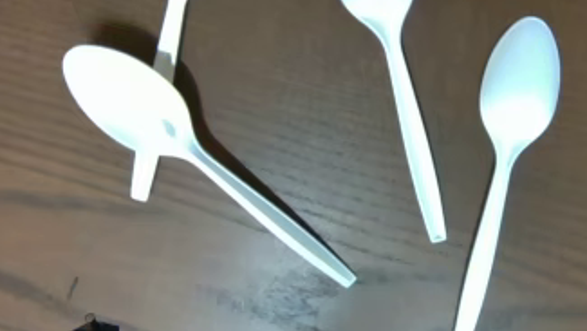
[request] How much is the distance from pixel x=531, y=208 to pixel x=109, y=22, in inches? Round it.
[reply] about 9 inches
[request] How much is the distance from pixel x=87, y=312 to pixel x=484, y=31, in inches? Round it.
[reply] about 10 inches
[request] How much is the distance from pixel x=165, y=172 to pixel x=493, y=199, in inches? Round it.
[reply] about 6 inches
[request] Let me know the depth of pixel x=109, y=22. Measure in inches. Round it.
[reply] about 11 inches
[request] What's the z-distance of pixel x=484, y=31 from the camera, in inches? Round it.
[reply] about 10 inches
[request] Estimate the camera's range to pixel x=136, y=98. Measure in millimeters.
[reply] about 277 millimeters
